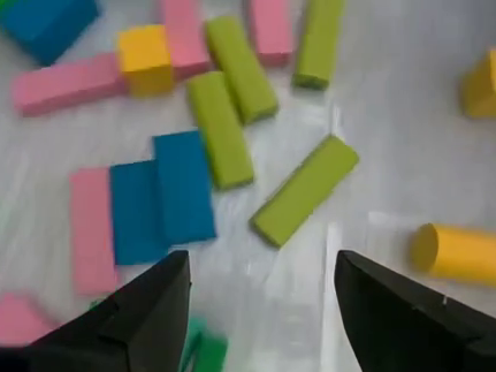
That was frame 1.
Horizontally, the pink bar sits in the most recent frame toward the left.
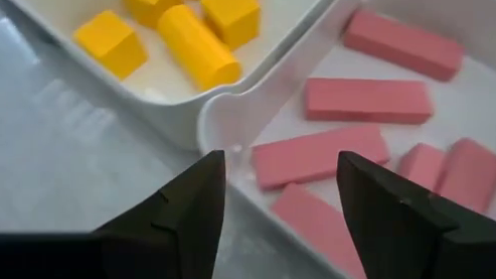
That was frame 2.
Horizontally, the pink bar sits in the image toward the right.
